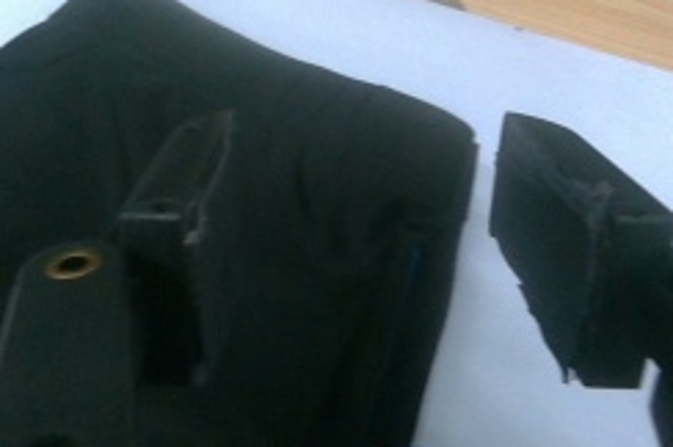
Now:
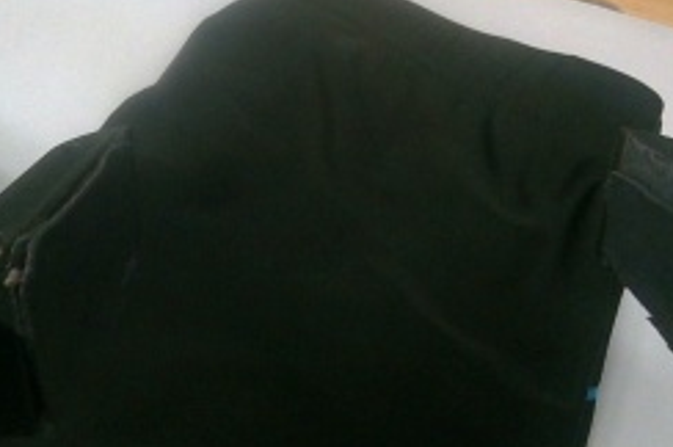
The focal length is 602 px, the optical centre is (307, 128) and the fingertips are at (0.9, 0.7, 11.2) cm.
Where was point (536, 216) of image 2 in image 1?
[351, 263]
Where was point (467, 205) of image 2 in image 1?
[282, 256]
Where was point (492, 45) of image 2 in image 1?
[303, 74]
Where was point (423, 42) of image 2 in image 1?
[229, 74]
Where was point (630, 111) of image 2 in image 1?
[439, 144]
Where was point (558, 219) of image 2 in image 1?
[373, 263]
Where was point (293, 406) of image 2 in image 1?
out of view
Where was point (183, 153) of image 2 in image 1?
out of view
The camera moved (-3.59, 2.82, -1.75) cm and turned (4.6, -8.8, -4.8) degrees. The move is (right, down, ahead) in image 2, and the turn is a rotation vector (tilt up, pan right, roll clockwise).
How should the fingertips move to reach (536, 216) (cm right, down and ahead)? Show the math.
In image 1: (351, 263)
Lens distortion: small
Corrected for the turn = (351, 263) rotated by (-4.6, 8.8, 4.8) degrees = (434, 326)
Disparity in y = 326 - 216 = 110 px
Pixels from centre = 326 - 128 = 198 px
Depth = (focal length * move down - pixels from centre * move ahead) / disparity = (602 * 2.82 - 198 * (-1.75)) / 110 = (1697.64 - (-346.5)) / 110 = 2044.14 / 110 = 18.6 cm
Right of the camera = (x - centre x) * depth / focal length = (536 - 307) * 18.6 / 602 = 7.1 cm
Down from the camera = (y - centre y) * depth / focal length = (216 - 128) * 18.6 / 602 = 2.7 cm
Offset = (right, down, depth) - fingertips = (7.1, 2.7, 18.6) - (0.9, 0.7, 11.2) = (6.2, 2.0, 7.4) cm
Is that point where the fingertips would close? no
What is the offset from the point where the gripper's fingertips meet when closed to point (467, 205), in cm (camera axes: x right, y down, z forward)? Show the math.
In image 1: (282, 256)
Lens distortion: small
Corrected for the turn = (282, 256) rotated by (-4.6, 8.8, 4.8) degrees = (362, 309)
Disparity in x = 362 - 467 = -105 px
Pixels from centre = 362 - 307 = 55 px
Depth = (focal length * move right - pixels from centre * move ahead) / disparity = (602 * (-3.59) - 55 * (-1.75)) / (-105) = (-2161.18 - (-96.25)) / (-105) = -2064.93 / (-105) = 19.7 cm
Right of the camera = (x - centre x) * depth / focal length = (467 - 307) * 19.7 / 602 = 5.2 cm
Down from the camera = (y - centre y) * depth / focal length = (205 - 128) * 19.7 / 602 = 2.5 cm
Offset = (right, down, depth) - fingertips = (5.2, 2.5, 19.7) - (0.9, 0.7, 11.2) = (4.3, 1.8, 8.5) cm
Is that point where the fingertips would close? no
